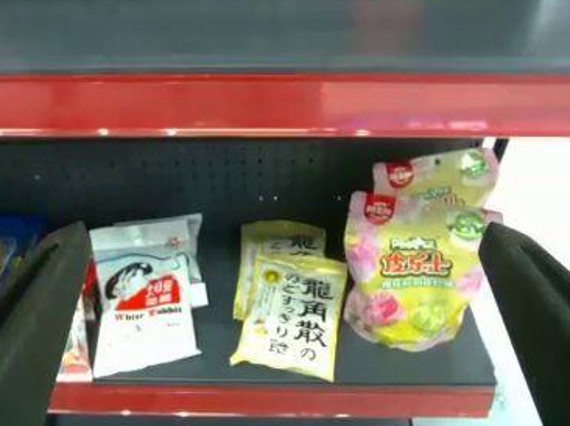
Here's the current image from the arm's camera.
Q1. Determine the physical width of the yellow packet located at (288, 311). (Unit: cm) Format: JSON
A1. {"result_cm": 12.1}

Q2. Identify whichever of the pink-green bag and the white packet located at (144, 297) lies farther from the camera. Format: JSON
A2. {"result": "white packet"}

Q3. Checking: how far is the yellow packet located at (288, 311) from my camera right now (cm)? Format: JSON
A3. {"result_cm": 69.3}

